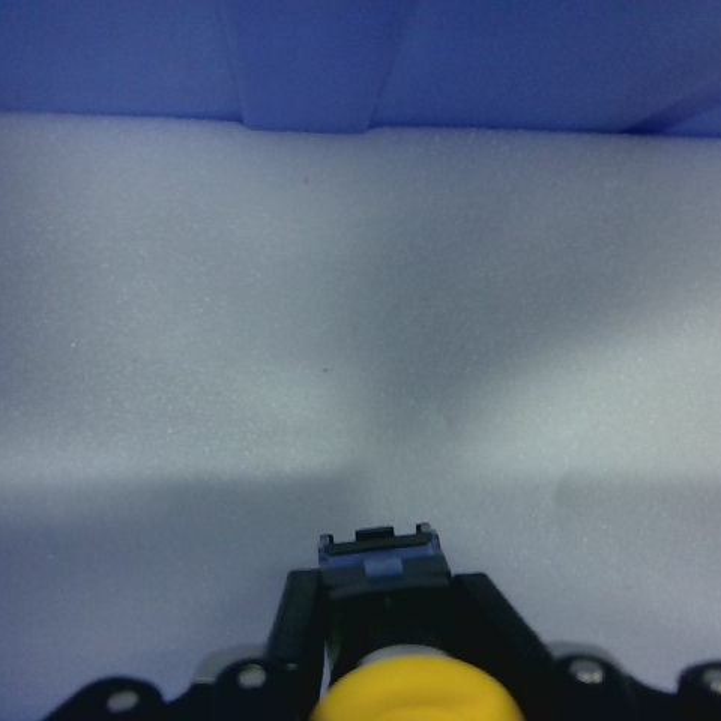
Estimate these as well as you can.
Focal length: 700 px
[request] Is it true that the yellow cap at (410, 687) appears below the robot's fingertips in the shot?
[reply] Yes.
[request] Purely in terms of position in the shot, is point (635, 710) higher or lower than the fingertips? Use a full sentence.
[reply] In the shot, point (635, 710) appears lower than the fingertips.
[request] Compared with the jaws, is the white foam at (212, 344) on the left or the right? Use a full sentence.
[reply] The lateral correction needed for the white foam at (212, 344) is to the left.
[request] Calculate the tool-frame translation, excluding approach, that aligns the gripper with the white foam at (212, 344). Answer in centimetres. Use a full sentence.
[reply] In gripper coordinates, pointing the fingers straight at the white foam at (212, 344) calls for a shift of 4.7 centimetres to the left and 5.8 centimetres up.
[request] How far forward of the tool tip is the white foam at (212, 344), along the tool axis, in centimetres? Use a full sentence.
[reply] The approach-axis offset between the TCP and the white foam at (212, 344) is 4.3 centimetres.
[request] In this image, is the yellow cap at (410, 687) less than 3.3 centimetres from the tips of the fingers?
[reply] No
